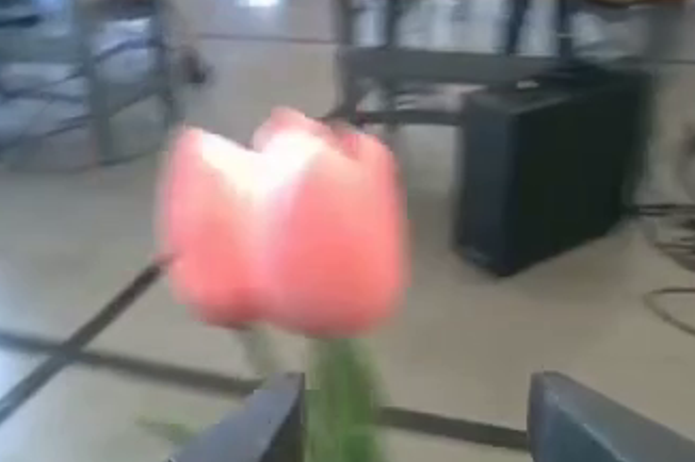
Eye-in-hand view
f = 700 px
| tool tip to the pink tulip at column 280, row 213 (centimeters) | 5.8 |
